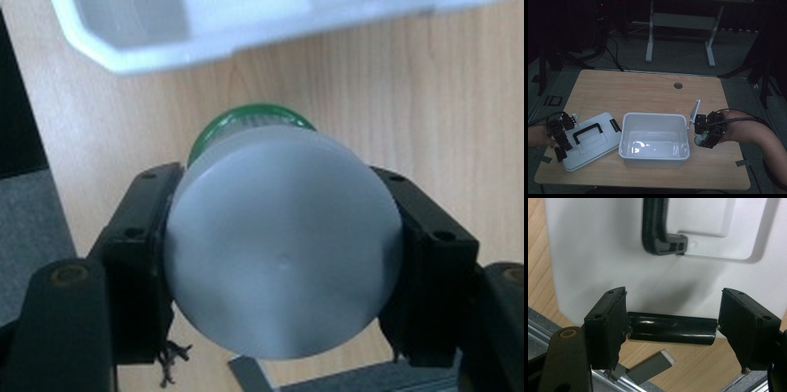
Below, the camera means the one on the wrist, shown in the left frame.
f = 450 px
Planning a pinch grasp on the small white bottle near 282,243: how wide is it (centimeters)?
4.2cm
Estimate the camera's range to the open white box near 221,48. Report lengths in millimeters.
273mm
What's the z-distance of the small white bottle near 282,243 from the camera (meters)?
0.078m
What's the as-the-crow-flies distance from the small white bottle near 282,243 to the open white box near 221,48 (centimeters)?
21.6cm
